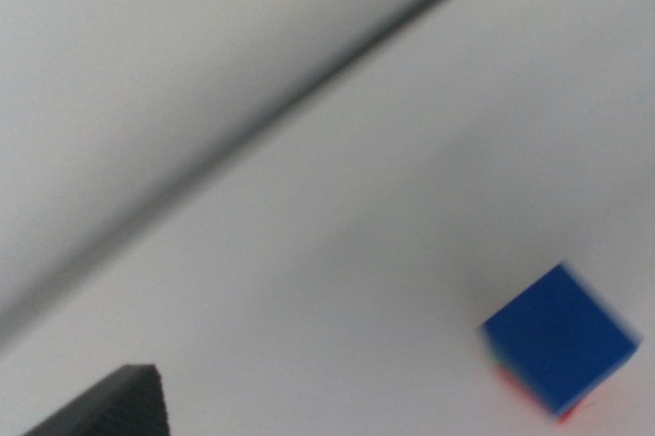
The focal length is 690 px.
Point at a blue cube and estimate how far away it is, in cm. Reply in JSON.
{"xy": [584, 351], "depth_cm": 30.5}
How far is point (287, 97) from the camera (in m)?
0.618
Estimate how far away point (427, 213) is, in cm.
50.7
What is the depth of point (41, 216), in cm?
54.2
